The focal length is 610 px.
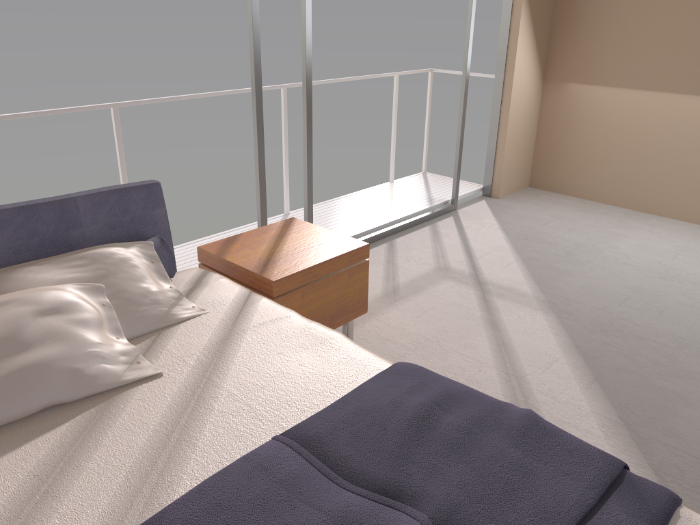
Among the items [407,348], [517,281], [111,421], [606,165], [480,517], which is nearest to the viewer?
[480,517]

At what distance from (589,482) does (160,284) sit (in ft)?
5.38

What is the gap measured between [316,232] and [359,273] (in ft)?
1.09

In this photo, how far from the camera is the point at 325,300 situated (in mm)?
2865

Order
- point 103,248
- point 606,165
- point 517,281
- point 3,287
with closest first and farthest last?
1. point 3,287
2. point 103,248
3. point 517,281
4. point 606,165

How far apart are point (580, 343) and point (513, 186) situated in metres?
2.78

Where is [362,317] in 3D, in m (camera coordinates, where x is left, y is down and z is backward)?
(-0.07, 0.32, -3.47)

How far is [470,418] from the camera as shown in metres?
1.68

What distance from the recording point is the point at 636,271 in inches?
163

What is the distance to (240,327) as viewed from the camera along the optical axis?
86.5 inches

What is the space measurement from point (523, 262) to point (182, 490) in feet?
10.8

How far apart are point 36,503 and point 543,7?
5.27 m

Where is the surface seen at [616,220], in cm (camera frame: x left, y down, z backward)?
(-225, -35, -512)

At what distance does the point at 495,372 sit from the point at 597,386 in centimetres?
47

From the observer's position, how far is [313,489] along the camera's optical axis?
56.9 inches

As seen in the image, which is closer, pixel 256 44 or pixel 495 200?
pixel 256 44

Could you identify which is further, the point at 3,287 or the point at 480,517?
the point at 3,287

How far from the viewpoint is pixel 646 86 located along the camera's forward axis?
5032 mm

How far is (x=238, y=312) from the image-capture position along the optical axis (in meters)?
2.30

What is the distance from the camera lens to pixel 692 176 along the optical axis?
4.98 metres

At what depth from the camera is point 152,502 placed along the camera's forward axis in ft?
4.69

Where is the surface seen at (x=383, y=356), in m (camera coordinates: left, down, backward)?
(-0.17, 0.48, -3.10)
